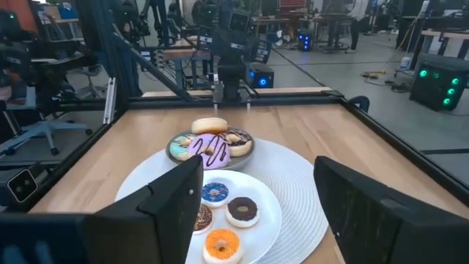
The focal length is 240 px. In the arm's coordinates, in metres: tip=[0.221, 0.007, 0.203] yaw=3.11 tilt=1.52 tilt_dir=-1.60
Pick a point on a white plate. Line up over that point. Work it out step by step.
White plate: pixel (258, 237)
Where the gripper would land: below the picture
Offset right in the picture: about 0.017 m
Offset up in the picture: about 0.147 m
Picture right, in the arm's axes = (cos(yaw), sin(yaw)) = (cos(3.11), sin(3.11)) = (-1.000, 0.032)
Picture up, in the arm's axes = (-sin(yaw), cos(yaw)) = (-0.032, -1.000)
Move = offset right * picture right + offset up * picture up = 0.017 * (-1.000, 0.032) + 0.147 * (-0.032, -1.000) = (-0.022, -0.146) m
Goal = tip + move = (0.221, 0.007) + (-0.022, -0.146) = (0.199, -0.139) m
Distance to move = sqrt((-0.022)^2 + (-0.146)^2) = 0.148 m
Lined up before moving (within 0.02 m)? 0.148 >= 0.02, so no
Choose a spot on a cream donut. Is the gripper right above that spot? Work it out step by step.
Cream donut: pixel (212, 125)
Where the gripper would land: below the picture
Offset right in the picture: about -0.062 m
Offset up in the picture: about 0.393 m
Picture right, in the arm's axes = (cos(yaw), sin(yaw)) = (cos(3.11), sin(3.11)) = (-1.000, 0.032)
Picture up, in the arm's axes = (-sin(yaw), cos(yaw)) = (-0.032, -1.000)
Move = offset right * picture right + offset up * picture up = -0.062 * (-1.000, 0.032) + 0.393 * (-0.032, -1.000) = (0.049, -0.395) m
Goal = tip + move = (0.221, 0.007) + (0.049, -0.395) = (0.270, -0.388) m
Distance to move = sqrt(0.049^2 + (-0.395)^2) = 0.398 m
Lined up (within 0.02 m)? 0.398 >= 0.02, so no
